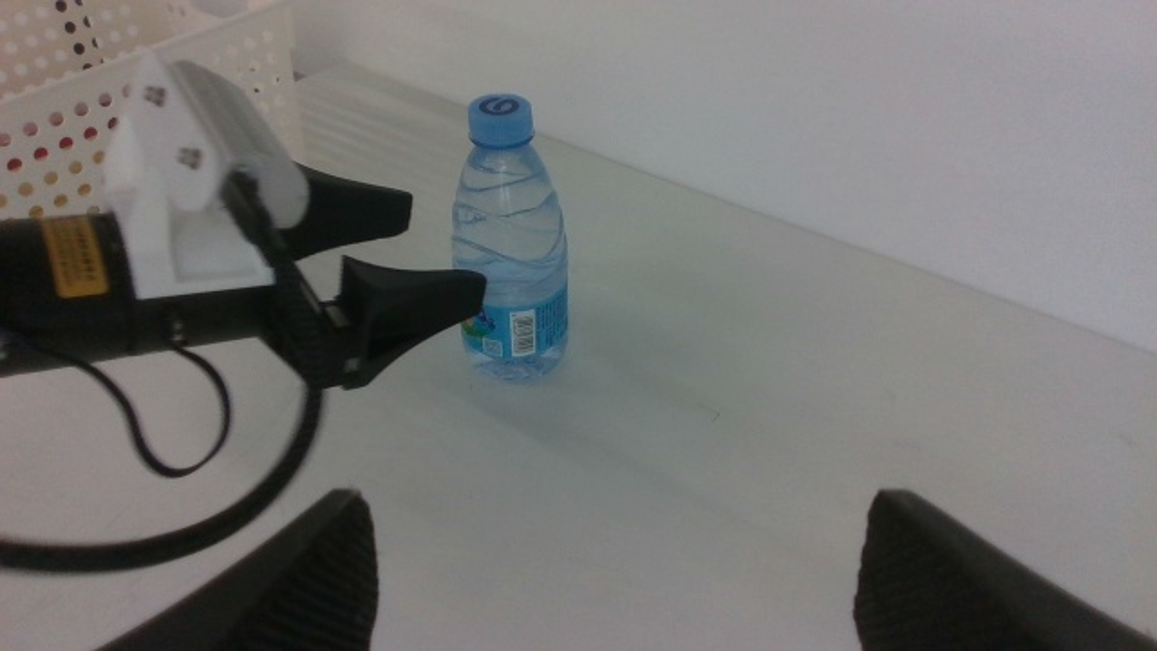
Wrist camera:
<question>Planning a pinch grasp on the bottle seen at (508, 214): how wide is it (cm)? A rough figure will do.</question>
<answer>6</answer>
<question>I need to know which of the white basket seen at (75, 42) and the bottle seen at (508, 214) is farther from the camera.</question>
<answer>white basket</answer>
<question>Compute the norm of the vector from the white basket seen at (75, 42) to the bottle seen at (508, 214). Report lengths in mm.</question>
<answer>440</answer>
